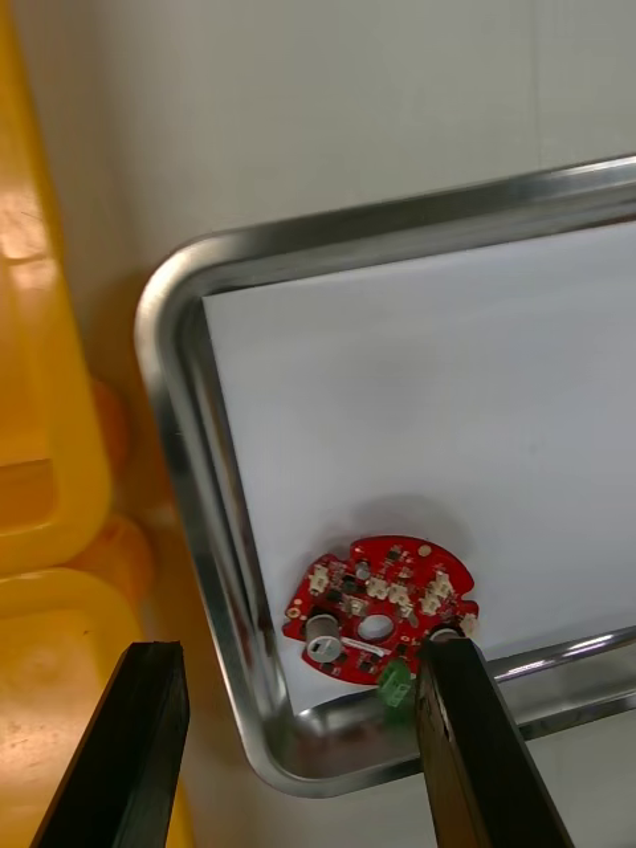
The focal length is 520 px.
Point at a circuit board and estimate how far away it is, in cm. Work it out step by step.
Pixel: (379, 602)
Edges: (312, 667), (446, 550)
Size in the image = sqrt((446 - 312)**2 + (667 - 550)**2) = 178 px
True size ~ 9.0 cm
Distance from the camera = focal length * true size / size in the image = 520 * 9.0 / 178 = 26.3 cm
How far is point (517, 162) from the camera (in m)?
0.23
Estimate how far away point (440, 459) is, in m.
0.25
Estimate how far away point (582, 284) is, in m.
0.24
